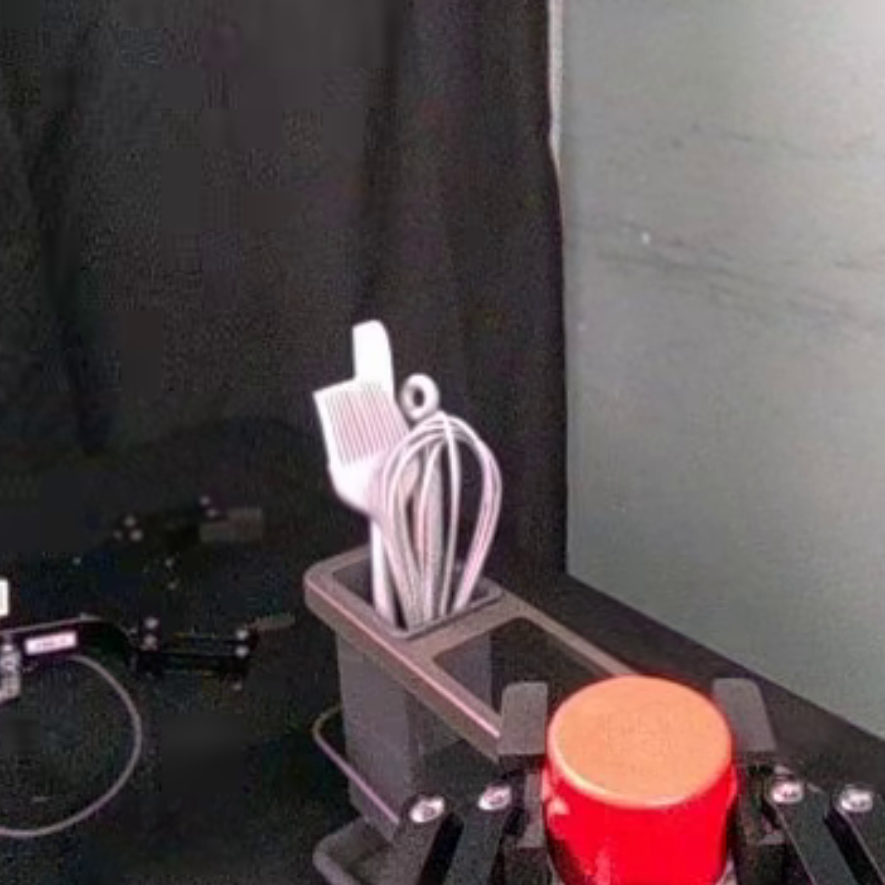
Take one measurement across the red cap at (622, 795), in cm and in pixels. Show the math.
True size ≈ 2.5 cm
Opposite edges: (543, 795), (734, 795)
Apparent size = 734 - 543 = 191 px
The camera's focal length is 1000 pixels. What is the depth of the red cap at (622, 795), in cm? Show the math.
Distance from the camera = focal length · true size / apparent size = 1000 · 2.5 / 191 = 13.1 cm
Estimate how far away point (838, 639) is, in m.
0.939
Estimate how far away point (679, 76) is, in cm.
91.3
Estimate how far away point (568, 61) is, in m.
1.002
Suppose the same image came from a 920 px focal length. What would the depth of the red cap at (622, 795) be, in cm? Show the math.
Distance from the camera = focal length · true size / apparent size = 920 · 2.5 / 191 = 12.0 cm
